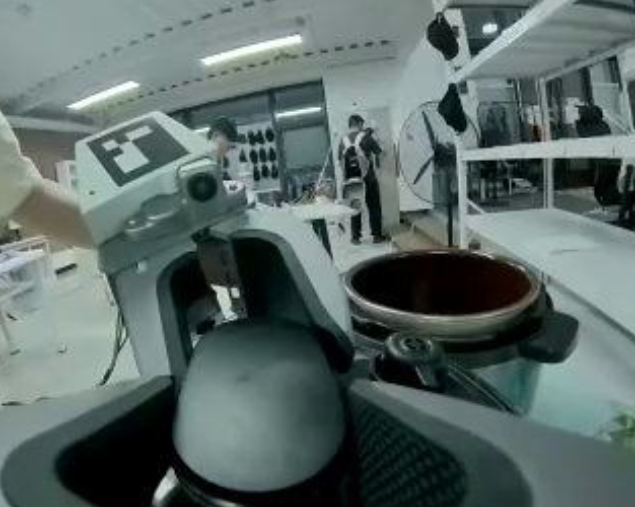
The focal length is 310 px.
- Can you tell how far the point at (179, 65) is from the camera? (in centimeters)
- Somewhere near 370.2 centimeters.
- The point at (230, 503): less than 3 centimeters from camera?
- no
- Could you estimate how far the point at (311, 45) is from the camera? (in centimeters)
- That's 400.9 centimeters.
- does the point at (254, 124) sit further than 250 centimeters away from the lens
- yes
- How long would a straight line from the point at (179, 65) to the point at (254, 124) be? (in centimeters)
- 161.9 centimeters or so.
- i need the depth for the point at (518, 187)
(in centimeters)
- 447.5 centimeters or so.
